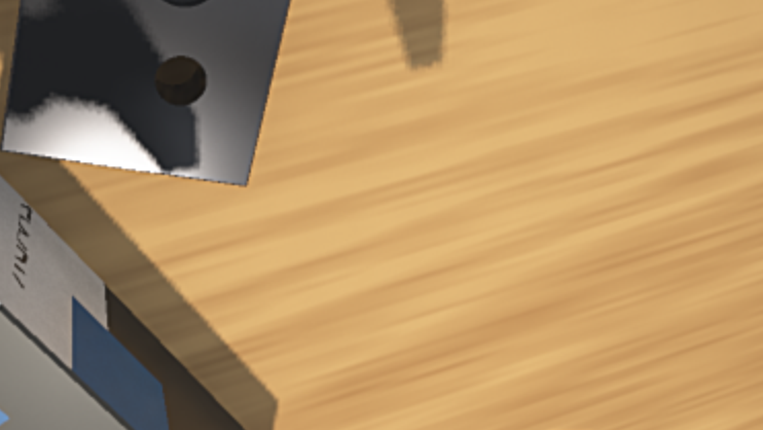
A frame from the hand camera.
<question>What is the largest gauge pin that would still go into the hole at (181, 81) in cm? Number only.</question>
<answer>1.0</answer>
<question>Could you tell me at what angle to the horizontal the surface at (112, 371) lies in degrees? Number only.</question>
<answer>90</answer>
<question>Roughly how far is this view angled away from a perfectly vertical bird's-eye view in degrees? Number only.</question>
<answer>30</answer>
